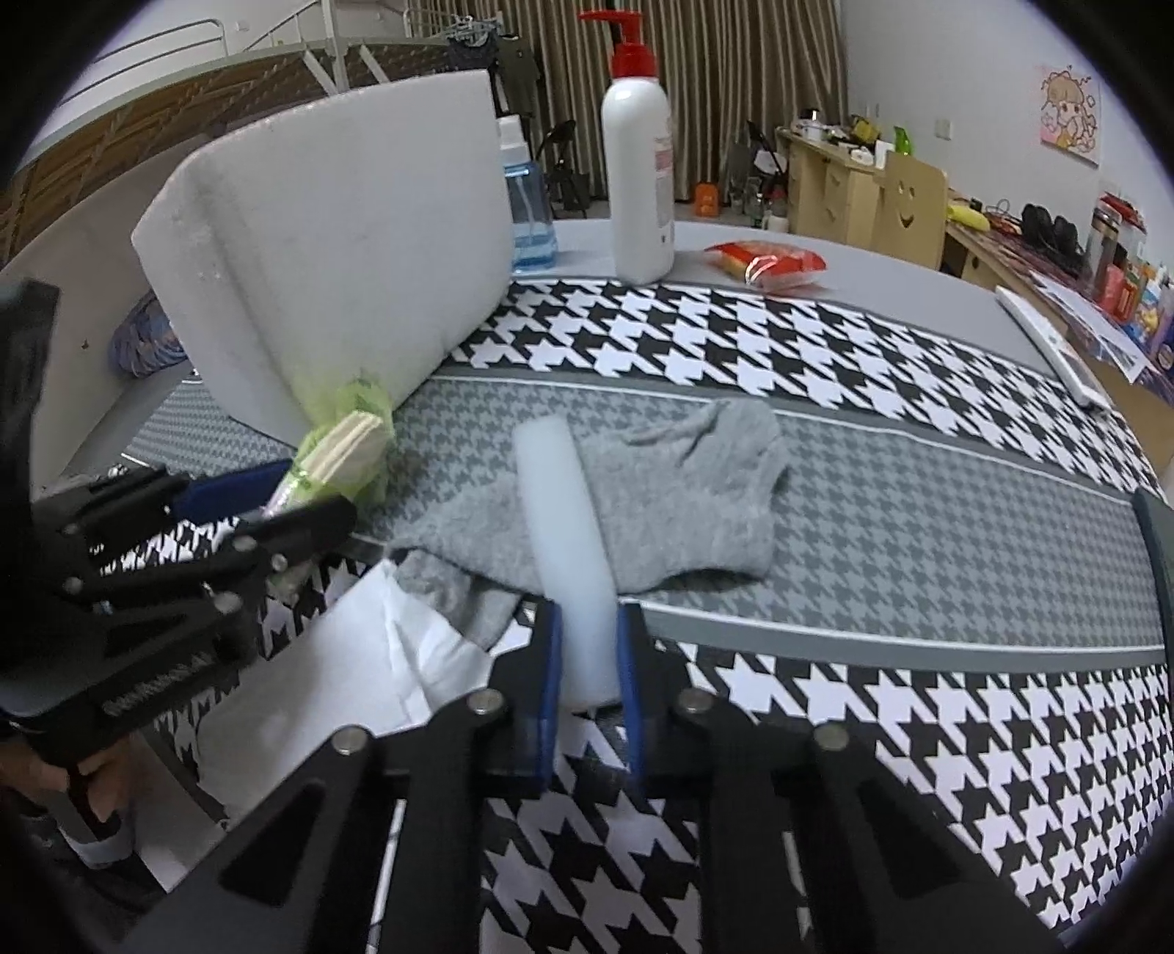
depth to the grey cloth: 15.1 cm
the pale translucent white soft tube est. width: 2.2 cm
